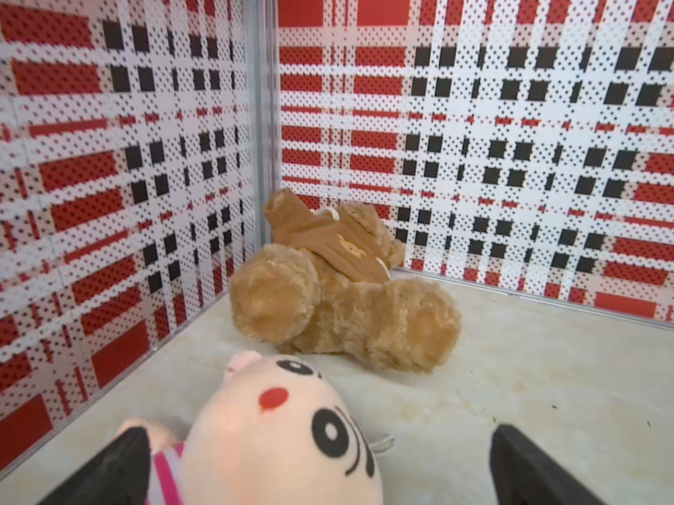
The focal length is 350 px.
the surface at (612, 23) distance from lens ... 39.1 cm.
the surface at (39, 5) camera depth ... 24.1 cm.
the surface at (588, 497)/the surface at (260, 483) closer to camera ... The surface at (588, 497).
